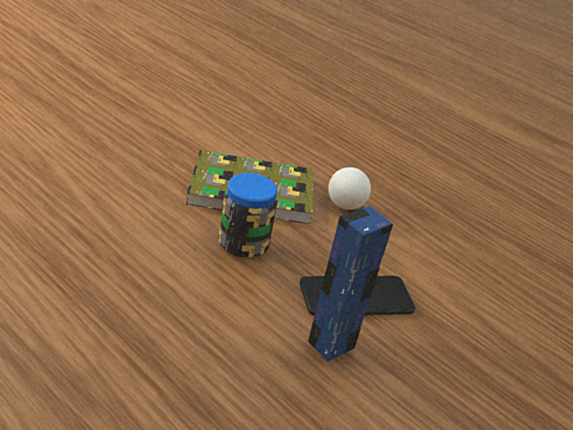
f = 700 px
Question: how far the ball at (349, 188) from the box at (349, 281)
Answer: 32.6 cm.

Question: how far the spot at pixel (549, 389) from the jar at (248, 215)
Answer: 43.8 cm.

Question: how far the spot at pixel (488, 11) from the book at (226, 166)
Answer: 132.8 cm.

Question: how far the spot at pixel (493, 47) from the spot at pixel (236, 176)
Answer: 116.4 cm.

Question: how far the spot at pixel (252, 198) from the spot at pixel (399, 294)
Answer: 24.1 cm.

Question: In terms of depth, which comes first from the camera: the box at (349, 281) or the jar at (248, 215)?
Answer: The box.

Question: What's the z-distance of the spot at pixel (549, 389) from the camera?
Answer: 87.2 cm.

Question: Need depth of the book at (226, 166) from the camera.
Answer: 113.1 cm.

